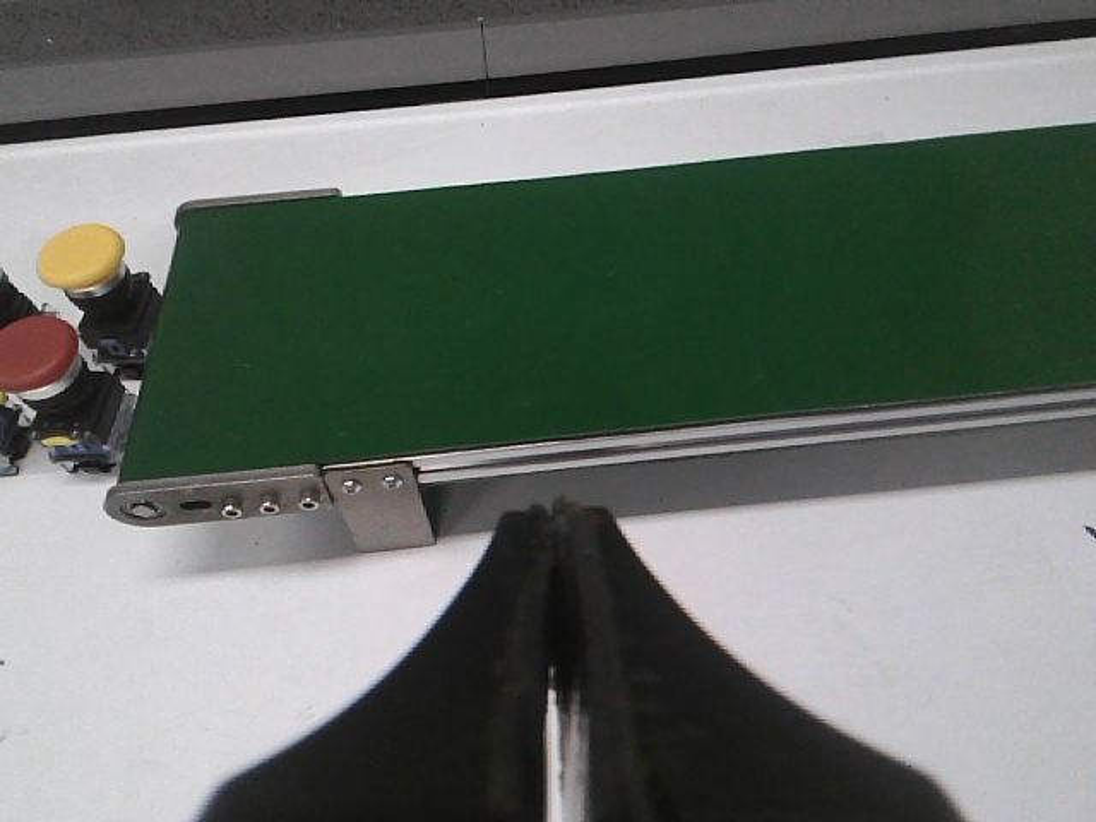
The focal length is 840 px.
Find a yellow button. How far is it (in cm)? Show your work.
Position in the image: (81, 257)
Endpoints: (40, 257), (122, 257)
Size in the image = 122 − 40 = 82 px
Real size ≈ 3.6 cm
Depth = focal length × real size ÷ size in the image = 840 × 3.6 ÷ 82 = 36.9 cm
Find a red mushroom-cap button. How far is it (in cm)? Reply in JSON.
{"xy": [40, 346], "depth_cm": 34.6}
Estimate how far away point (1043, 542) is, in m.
0.360
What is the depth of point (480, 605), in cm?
9.0
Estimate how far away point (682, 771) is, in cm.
6.1
